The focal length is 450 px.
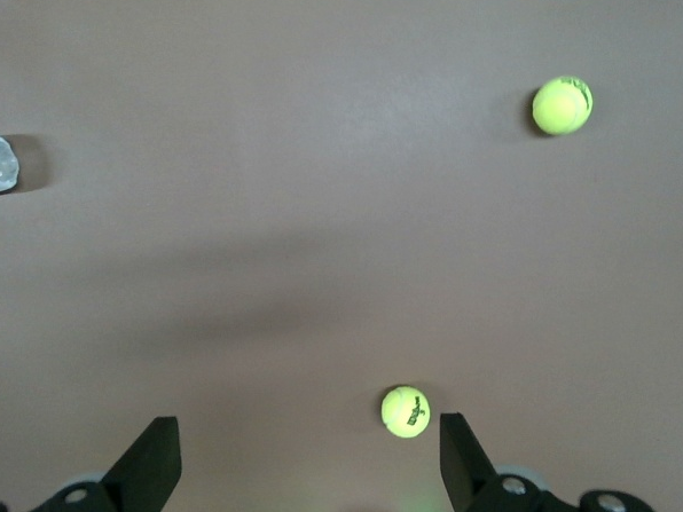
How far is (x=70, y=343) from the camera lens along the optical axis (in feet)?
2.13

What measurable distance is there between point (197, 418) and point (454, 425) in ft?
2.06

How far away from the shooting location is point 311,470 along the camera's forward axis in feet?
2.29

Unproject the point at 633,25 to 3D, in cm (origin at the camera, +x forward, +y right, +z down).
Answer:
(55.9, 36.9, -29.1)

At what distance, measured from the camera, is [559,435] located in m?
0.69

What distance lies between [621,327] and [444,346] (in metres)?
0.26

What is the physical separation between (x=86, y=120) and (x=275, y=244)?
296 mm

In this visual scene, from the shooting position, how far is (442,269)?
24.75 inches

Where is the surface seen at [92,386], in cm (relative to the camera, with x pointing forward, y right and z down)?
(66.4, -37.8, 19.8)

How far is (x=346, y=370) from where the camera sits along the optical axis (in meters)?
0.66

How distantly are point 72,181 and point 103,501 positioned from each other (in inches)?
23.81

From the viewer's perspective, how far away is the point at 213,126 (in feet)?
1.91

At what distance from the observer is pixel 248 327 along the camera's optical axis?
0.65 meters

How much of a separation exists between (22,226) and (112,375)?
248 mm

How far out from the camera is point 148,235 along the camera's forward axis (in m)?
0.61

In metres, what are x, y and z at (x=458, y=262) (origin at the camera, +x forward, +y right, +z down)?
(0.627, 0.166, 0.010)

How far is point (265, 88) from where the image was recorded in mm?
573

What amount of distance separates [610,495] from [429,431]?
634mm

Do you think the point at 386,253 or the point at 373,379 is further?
the point at 373,379

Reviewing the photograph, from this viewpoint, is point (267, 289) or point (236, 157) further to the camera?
point (267, 289)
